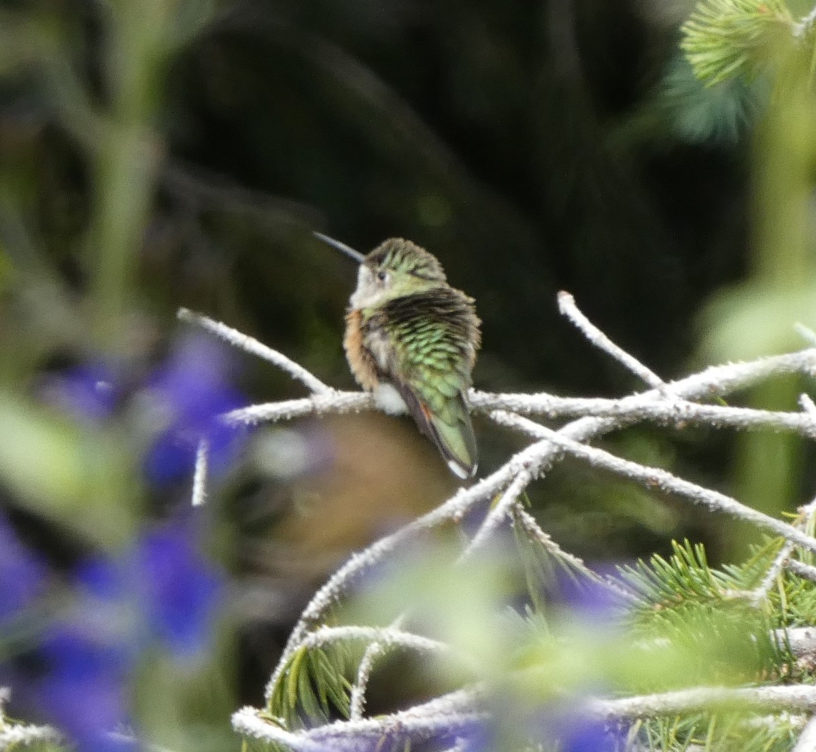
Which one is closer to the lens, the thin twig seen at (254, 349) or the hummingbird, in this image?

The thin twig.

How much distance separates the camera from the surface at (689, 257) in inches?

27.1 inches.

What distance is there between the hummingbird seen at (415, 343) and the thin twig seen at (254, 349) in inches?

4.2 inches.

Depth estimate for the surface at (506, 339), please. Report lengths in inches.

25.9 inches.

